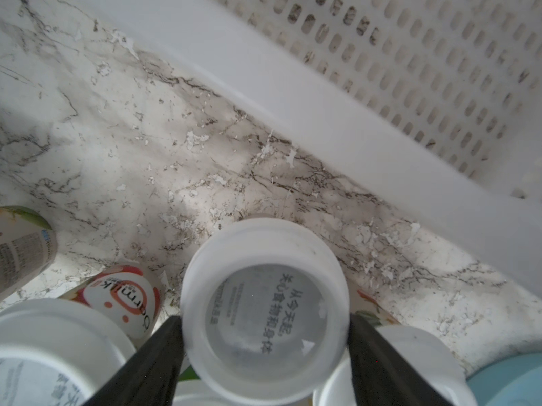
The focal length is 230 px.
**Question:** In which direction and by how much should the end effector translate sideways to align with the white perforated basket at pixel [362, 76]?
**Answer:** right by 6 cm

**Question:** Along the tool's pointing axis, how far past the tip is the white perforated basket at pixel [362, 76]?
**Answer:** approximately 10 cm

**Question:** Relative to the claw's center line in the wrist camera, how far up or down is the white perforated basket at pixel [362, 76]?
**Answer:** up by 9 cm

